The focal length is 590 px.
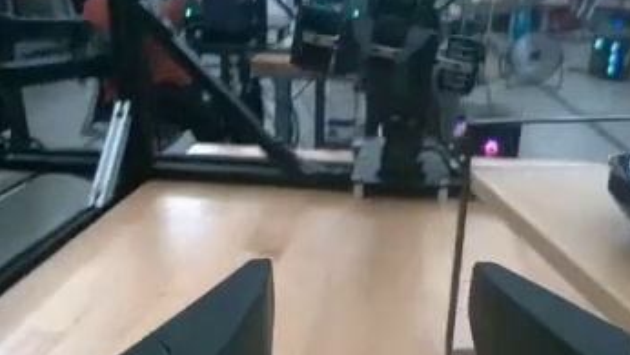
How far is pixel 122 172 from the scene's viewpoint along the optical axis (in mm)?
907

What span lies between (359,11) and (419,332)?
1.014 ft

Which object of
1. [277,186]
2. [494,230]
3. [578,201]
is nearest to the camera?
[578,201]

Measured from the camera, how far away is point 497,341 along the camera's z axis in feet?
0.30

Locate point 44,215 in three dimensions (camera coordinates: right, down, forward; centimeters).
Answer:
(-35.5, 5.0, 77.8)

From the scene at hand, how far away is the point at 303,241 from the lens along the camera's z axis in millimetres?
699

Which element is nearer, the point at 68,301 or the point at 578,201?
the point at 578,201

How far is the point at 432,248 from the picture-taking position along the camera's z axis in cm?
67.2

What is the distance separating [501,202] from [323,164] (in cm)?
53.7

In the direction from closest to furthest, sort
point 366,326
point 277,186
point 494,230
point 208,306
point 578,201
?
point 208,306 → point 578,201 → point 366,326 → point 494,230 → point 277,186

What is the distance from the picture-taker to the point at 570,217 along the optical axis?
1.118 ft

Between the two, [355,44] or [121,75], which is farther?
[121,75]

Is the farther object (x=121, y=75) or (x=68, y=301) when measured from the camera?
(x=121, y=75)

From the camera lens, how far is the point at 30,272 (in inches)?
25.43

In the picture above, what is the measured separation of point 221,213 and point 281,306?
0.849ft

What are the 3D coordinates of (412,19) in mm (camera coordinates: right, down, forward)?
(95, -153, 583)

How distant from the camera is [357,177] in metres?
0.83

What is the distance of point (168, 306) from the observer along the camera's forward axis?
0.56 m

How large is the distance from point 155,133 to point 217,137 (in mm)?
96

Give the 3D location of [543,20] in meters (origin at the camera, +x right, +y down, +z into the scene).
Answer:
(1.563, -1.070, 4.091)

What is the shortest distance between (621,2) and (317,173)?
153.09 inches

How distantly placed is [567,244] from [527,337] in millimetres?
245

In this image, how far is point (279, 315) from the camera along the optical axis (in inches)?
21.38
